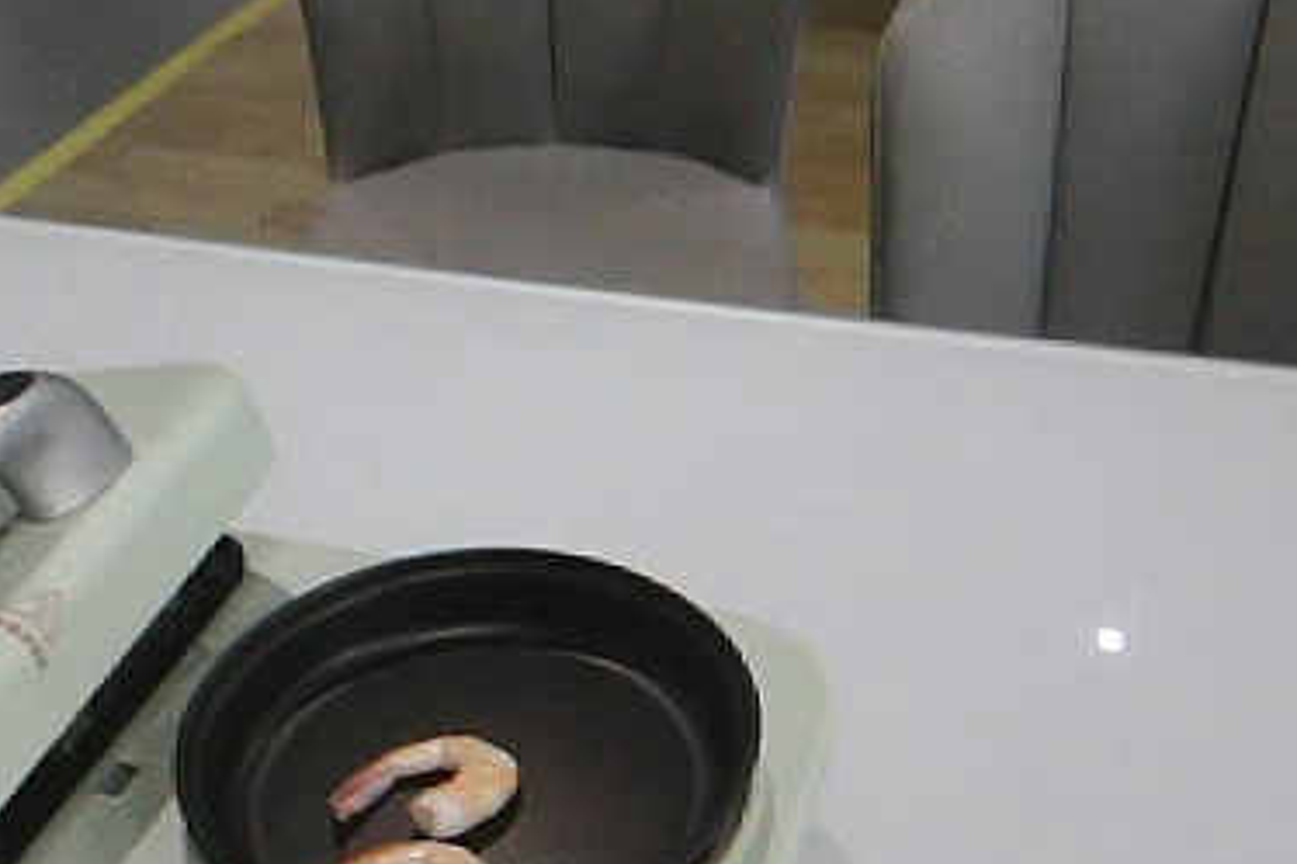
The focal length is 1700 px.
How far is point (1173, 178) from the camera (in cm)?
121.1
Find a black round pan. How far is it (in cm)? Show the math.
Pixel: (560, 657)
Opposite edges: (184, 721), (746, 787)
Apparent size = √((746 - 184)² + (787 - 721)²) = 566 px
Real size ≈ 16.3 cm
Depth = focal length · real size / apparent size = 1700 · 16.3 / 566 = 49.0 cm
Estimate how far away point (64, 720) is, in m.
0.45
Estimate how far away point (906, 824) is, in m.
0.56
